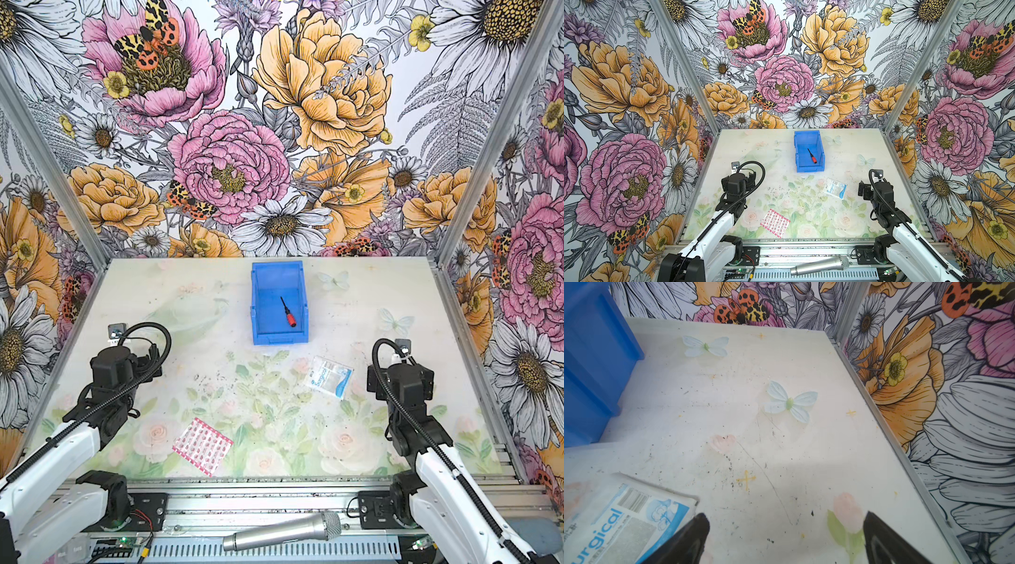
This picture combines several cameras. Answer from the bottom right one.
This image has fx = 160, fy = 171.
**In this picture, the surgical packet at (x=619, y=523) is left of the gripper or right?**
Left, that's it.

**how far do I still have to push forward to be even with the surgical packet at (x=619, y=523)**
About 4.7 cm along the axis.

